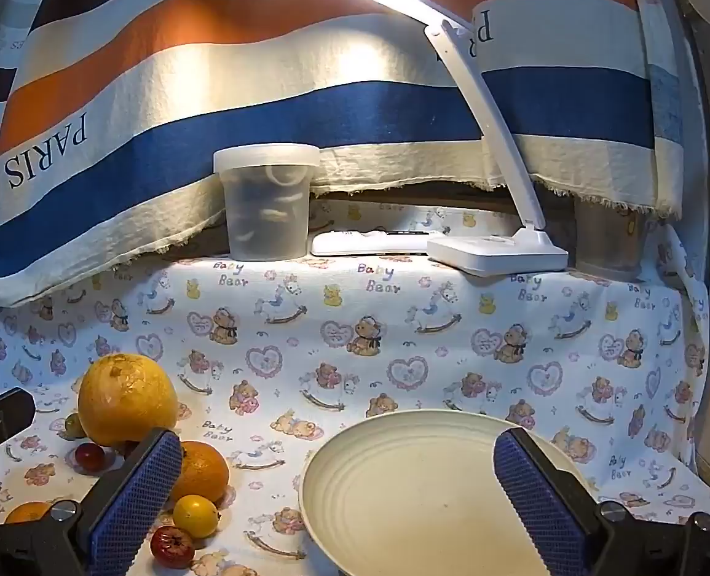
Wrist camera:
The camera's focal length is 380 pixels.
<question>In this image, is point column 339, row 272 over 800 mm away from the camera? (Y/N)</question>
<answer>N</answer>
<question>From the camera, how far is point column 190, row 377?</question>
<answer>about 347 mm</answer>
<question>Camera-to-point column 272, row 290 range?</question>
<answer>about 320 mm</answer>
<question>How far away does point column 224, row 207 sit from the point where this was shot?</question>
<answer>about 366 mm</answer>
